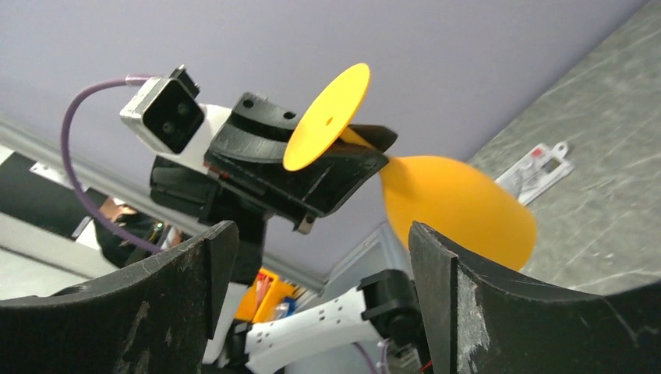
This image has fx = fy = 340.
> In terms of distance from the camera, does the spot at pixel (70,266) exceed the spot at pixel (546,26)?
Yes.
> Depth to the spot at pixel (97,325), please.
It's roughly 6.1 cm from the lens.
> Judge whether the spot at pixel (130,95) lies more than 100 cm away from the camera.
No.
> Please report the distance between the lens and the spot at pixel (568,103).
Around 56.3 cm.
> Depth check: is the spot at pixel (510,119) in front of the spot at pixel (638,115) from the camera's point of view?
No.
